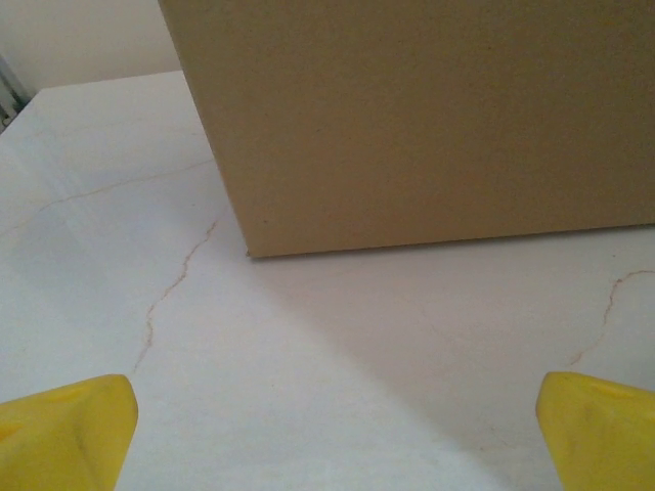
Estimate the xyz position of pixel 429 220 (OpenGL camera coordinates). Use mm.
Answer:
(47, 11, -188)

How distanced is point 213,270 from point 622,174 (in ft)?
0.646

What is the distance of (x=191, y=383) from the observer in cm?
17.1

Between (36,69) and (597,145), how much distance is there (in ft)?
1.613

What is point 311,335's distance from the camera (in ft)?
0.593

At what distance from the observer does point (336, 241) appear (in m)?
0.198

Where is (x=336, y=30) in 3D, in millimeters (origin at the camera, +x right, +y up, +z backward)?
(3, 68, -127)

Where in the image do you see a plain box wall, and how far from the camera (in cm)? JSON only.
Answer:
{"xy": [431, 123], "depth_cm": 15.1}

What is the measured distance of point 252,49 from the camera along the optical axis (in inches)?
5.15

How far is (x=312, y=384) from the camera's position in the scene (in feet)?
0.543

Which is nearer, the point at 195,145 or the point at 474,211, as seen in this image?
the point at 474,211

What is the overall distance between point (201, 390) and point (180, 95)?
0.923 ft

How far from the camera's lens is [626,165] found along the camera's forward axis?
0.552 ft

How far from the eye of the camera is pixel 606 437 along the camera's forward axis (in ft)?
0.235

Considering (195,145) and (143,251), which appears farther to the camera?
(195,145)

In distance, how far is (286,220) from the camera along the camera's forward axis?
0.187 m

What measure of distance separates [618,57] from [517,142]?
4.0cm

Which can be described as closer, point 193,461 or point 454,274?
point 193,461
